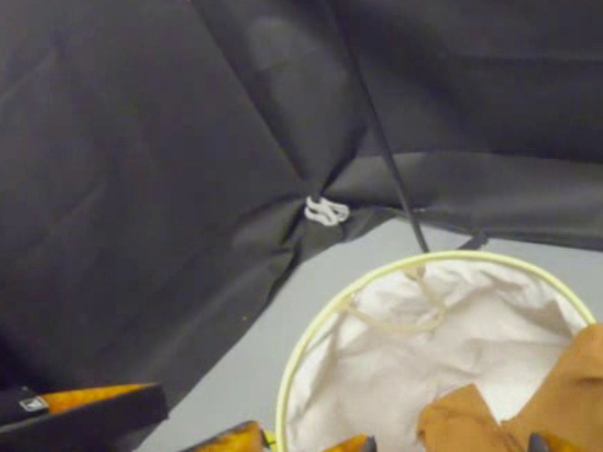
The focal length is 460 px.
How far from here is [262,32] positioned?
0.891 metres

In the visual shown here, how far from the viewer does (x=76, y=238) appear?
1.044 meters

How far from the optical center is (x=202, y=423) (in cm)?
99.7

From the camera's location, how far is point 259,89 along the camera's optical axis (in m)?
1.014

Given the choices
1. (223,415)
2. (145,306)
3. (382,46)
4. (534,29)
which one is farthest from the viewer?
(145,306)

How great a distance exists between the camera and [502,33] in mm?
598

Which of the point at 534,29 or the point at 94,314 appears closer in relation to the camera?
the point at 534,29

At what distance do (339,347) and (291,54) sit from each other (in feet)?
2.402

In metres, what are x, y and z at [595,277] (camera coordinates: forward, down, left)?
(0.662, 0.098, -0.519)

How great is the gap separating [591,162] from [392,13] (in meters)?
0.478

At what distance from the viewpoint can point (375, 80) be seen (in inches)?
32.32

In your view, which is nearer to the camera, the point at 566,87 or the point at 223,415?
the point at 566,87

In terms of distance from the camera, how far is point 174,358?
44.38 inches

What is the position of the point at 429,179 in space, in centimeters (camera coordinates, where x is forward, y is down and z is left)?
(87.1, -11.1, -25.5)

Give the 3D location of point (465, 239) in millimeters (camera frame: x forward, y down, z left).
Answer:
(828, 29, -319)

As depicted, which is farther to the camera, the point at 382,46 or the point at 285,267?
the point at 285,267

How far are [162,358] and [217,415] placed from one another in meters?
0.281

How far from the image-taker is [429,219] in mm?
885

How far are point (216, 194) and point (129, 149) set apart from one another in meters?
0.251

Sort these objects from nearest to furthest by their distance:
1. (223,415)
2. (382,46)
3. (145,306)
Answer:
(382,46) < (223,415) < (145,306)

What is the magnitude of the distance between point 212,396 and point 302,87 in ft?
2.761

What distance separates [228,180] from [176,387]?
0.627 meters

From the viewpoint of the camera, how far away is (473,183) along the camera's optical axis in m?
0.815
